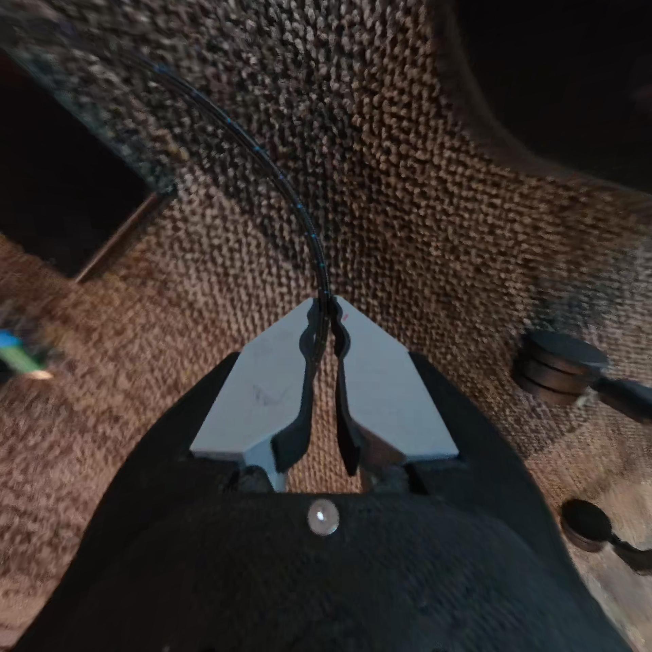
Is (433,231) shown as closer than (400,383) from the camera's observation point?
No

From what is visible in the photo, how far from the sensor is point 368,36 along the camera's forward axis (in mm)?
148

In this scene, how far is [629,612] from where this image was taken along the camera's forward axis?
0.88m

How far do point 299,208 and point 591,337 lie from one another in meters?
0.33

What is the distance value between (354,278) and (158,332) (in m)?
0.15

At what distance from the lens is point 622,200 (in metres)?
0.22

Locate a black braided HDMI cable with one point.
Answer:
(268, 165)

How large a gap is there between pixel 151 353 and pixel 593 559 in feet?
3.15

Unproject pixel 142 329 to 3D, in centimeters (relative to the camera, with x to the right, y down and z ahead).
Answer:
(-13.7, 0.2, 20.4)

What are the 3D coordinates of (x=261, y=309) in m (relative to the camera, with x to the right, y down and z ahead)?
(-0.050, -0.013, 0.213)

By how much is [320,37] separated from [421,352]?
232 mm

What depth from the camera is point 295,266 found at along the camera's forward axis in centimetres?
20.1

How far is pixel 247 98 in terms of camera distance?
0.500 ft

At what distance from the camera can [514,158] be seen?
172 millimetres

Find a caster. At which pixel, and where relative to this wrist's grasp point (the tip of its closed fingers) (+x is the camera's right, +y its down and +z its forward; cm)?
(585, 525), offset (40.4, 32.5, 27.2)

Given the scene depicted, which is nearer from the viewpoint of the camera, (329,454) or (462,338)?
(462,338)

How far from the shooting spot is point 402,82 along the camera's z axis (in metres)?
0.16

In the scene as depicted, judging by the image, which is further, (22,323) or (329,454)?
(329,454)

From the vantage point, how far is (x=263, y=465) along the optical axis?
67mm
